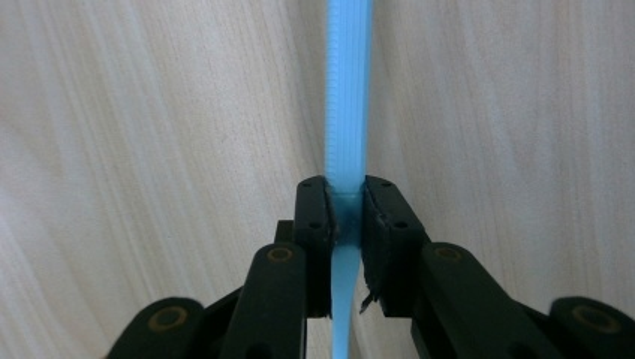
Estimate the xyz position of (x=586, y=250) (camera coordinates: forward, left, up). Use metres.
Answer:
(0.125, -0.105, -0.028)

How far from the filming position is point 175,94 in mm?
121

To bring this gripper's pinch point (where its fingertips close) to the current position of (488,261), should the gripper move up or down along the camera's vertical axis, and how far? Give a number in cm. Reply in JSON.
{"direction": "down", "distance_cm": 2.5}

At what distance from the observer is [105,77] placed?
0.121 meters

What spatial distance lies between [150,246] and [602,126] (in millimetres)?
179

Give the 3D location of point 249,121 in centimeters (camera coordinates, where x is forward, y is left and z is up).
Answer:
(12.2, 2.6, 2.2)

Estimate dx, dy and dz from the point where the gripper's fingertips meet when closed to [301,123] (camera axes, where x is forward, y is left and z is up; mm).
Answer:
(8, 15, 29)

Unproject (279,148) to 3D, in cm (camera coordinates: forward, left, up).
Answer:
(12.4, 1.4, 1.2)

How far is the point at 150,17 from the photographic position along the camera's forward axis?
11.7cm

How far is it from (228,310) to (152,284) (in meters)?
0.091

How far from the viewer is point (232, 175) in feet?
0.414

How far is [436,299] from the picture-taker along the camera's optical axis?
0.199ft

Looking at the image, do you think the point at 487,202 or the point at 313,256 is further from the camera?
the point at 487,202

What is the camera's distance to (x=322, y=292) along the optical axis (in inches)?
2.87

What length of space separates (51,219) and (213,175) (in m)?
0.071

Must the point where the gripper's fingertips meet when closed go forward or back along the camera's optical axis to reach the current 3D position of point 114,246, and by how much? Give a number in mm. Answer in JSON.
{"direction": "forward", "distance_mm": 20}

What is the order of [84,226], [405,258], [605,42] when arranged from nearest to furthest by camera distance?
1. [405,258]
2. [605,42]
3. [84,226]

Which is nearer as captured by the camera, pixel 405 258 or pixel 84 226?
pixel 405 258

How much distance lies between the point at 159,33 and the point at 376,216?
10.3 centimetres

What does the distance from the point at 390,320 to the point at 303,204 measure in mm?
83

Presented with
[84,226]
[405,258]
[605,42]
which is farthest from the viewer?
[84,226]

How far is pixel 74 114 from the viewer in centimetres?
12.4

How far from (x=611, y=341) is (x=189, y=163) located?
0.125m

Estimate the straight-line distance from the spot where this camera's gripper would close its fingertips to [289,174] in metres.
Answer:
0.025

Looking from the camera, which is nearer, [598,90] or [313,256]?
[313,256]

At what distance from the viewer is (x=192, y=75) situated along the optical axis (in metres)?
0.120

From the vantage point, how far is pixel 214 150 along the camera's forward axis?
0.409ft
